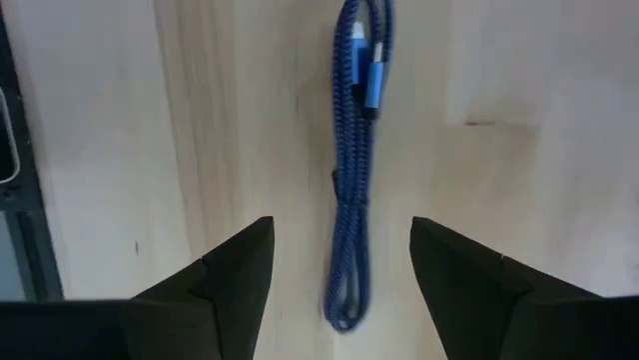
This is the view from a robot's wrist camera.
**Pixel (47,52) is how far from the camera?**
It's roughly 13.4 cm from the lens.

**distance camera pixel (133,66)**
I'd estimate 13.5 cm.

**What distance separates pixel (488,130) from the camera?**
Approximately 14.2 cm.

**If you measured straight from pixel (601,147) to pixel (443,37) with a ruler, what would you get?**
The distance is about 8.8 cm.

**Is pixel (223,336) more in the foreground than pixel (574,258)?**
Yes.

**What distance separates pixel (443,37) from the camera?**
Pixel (443,37) sits about 13.2 cm away.

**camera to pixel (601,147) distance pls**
14.4 cm or so.

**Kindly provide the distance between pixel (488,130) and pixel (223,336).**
About 13.3 cm.

